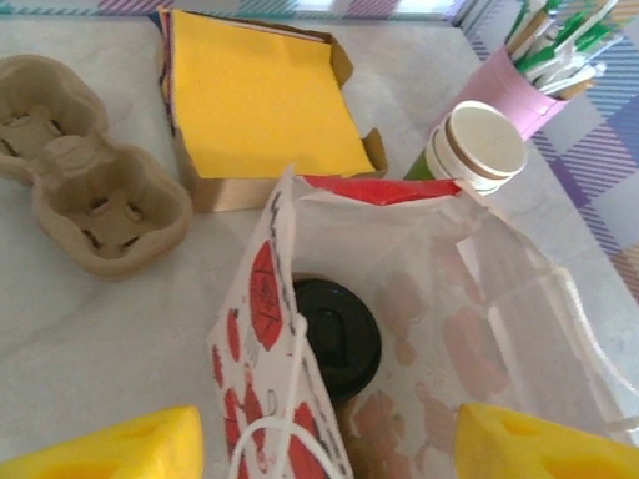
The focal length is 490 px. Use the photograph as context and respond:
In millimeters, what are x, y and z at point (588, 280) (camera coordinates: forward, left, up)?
(650, -361, -55)

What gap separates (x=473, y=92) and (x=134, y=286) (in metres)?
0.437

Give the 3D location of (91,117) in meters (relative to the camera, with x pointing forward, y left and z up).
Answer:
(0.422, 0.196, 0.105)

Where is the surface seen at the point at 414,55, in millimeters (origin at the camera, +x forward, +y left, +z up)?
(746, -145, 280)

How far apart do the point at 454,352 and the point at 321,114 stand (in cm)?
33.5

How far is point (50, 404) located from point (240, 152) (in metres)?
0.272

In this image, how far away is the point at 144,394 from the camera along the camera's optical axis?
0.387 metres

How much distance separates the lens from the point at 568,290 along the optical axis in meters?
0.234

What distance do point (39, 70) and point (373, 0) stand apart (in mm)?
508

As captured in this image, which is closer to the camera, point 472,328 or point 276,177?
point 472,328

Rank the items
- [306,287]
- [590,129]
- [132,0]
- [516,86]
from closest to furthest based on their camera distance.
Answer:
1. [306,287]
2. [516,86]
3. [132,0]
4. [590,129]

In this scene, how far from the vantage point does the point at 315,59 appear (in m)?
0.587

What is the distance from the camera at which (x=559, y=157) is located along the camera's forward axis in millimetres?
791

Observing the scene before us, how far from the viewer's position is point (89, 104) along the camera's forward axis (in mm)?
424

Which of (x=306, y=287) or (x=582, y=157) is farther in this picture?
(x=582, y=157)

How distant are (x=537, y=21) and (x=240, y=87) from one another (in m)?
0.311

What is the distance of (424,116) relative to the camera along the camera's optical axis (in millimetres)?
684

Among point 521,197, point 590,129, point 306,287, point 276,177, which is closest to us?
point 306,287

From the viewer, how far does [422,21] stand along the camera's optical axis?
32.30 inches

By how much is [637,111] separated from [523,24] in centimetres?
28.9

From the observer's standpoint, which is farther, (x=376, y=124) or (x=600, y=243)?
(x=600, y=243)

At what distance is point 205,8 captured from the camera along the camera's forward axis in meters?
0.629

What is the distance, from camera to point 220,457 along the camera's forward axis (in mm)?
384
